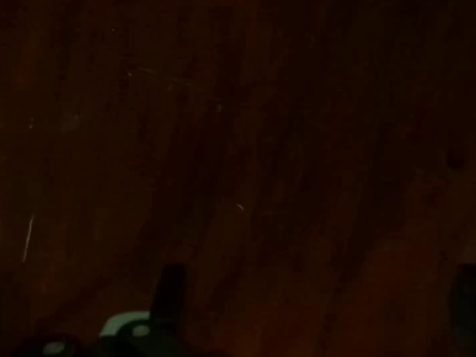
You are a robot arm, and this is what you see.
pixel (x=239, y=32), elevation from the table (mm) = 0
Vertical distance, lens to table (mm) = 359
